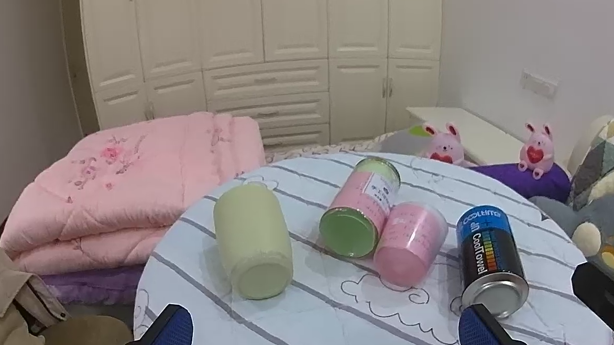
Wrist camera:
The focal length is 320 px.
Q1. Sweeping sideways from the photo's centre, which direction gets you to the pink cup before you hit the edge, left or right?
A1. right

Q2. If one sentence says the pink cup is not left of centre and another says the pink cup is not right of centre, which sentence is correct, the first or the second?
A2. the first

